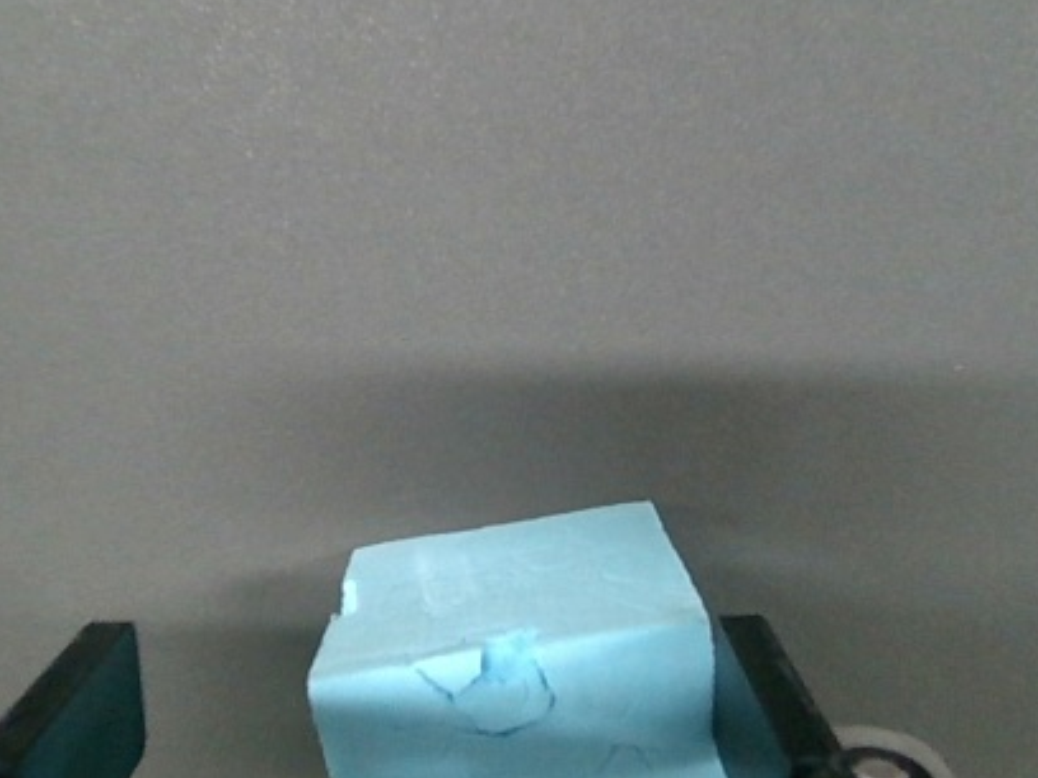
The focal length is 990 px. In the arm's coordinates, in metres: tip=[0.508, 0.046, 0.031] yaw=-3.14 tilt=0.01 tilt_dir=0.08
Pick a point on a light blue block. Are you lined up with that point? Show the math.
Light blue block: at (512, 675)
Spot straight below the gripper: (432, 683)
Error right in the image ≈ 0.013 m
Error up in the image ≈ 0.011 m
Image right, in the arm's axes = (cos(yaw), sin(yaw)) = (cos(-3.14), sin(-3.14)) = (-1.000, -0.002)
Image up, in the arm's axes = (-sin(yaw), cos(yaw)) = (0.002, -1.000)
Move = error right * image right + error up * image up = 0.013 * (-1.000, -0.002) + 0.011 * (0.002, -1.000) = (-0.013, -0.011) m
Target = tip + move = (0.508, 0.046) + (-0.013, -0.011) = (0.495, 0.035) m
Distance to move = sqrt((-0.013)^2 + (-0.011)^2) = 0.017 m
Lined up (within 0.02 m)? 0.017 < 0.02, so yes
